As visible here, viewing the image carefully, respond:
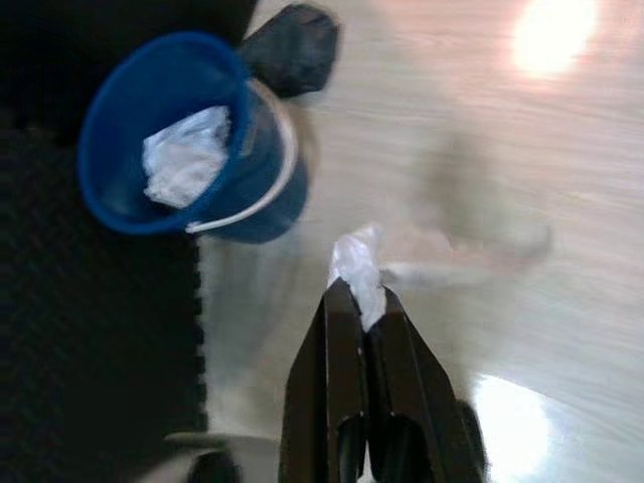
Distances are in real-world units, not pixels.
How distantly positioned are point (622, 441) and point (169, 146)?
845 millimetres

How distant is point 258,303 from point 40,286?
14.62 inches

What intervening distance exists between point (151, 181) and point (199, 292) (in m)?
0.27

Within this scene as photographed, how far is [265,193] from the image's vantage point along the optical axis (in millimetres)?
669

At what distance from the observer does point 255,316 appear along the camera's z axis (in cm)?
82.6

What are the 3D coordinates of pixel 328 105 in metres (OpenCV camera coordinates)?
(0.016, -0.282, 0.880)

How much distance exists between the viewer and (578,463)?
56.4 centimetres

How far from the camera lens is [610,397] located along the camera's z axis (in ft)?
1.87

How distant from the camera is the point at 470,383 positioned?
633 millimetres

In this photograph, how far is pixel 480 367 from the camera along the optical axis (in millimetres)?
633

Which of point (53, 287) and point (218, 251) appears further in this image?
point (218, 251)

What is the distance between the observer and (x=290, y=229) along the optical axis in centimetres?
83.4

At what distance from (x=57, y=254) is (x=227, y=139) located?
35.5 cm

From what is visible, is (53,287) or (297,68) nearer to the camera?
(53,287)

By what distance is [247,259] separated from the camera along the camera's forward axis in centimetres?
86.4

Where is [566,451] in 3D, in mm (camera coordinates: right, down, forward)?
(345, 303, 572)

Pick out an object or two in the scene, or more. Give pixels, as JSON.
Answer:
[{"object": "small white wad", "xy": [358, 268]}]
